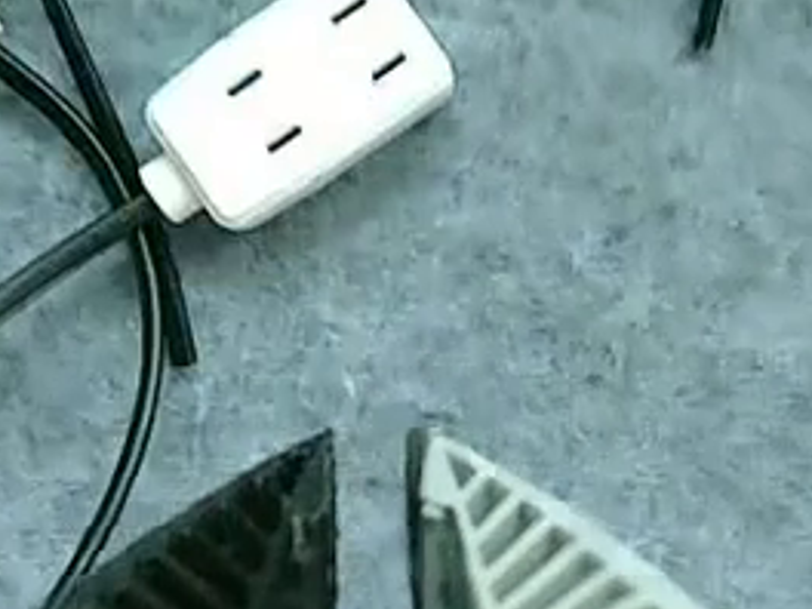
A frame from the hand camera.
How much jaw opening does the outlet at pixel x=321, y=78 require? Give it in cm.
3.1 cm
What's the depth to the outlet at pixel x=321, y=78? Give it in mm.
242 mm
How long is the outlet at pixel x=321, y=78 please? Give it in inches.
2.2 in
